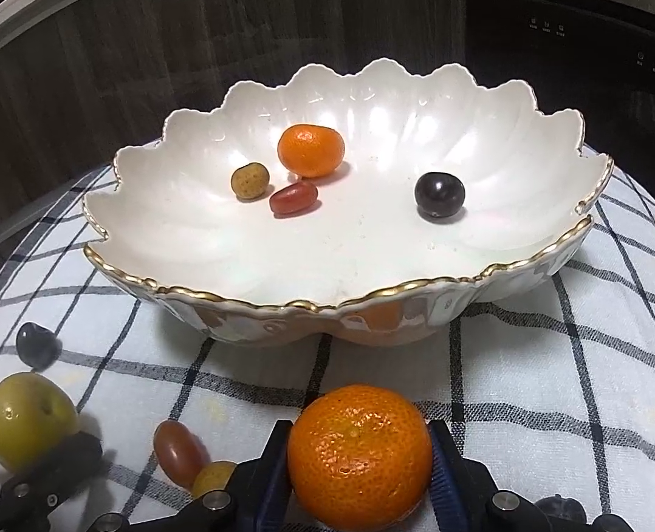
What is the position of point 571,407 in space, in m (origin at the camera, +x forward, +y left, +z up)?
(0.118, -0.097, -0.053)

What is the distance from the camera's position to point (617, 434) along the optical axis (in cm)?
10.3

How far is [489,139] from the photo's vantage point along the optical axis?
0.779ft

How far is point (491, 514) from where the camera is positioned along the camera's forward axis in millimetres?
59

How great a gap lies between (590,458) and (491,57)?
65.0 cm

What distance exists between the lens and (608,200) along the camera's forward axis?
0.717 feet

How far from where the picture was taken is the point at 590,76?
361 millimetres

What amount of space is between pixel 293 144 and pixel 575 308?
198 mm

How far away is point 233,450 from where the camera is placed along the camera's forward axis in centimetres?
13.2

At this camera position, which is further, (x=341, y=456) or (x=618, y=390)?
(x=618, y=390)

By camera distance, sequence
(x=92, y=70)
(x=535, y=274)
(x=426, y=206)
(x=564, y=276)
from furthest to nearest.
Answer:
(x=92, y=70), (x=426, y=206), (x=564, y=276), (x=535, y=274)

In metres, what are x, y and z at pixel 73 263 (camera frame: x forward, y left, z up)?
(0.251, 0.204, 0.011)

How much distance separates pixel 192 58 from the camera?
0.524 metres

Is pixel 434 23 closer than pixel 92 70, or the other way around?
pixel 92 70

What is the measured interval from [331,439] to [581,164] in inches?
6.71

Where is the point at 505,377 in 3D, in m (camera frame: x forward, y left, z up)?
(0.136, -0.073, -0.044)

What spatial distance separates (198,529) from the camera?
0.191 ft

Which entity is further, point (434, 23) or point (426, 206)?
point (434, 23)

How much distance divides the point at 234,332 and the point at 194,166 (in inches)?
7.47

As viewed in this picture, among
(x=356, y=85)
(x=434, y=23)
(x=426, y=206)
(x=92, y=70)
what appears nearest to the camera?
(x=426, y=206)

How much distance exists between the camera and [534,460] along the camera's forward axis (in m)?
0.107

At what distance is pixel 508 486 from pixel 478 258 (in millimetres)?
110

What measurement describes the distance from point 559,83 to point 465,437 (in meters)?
0.534
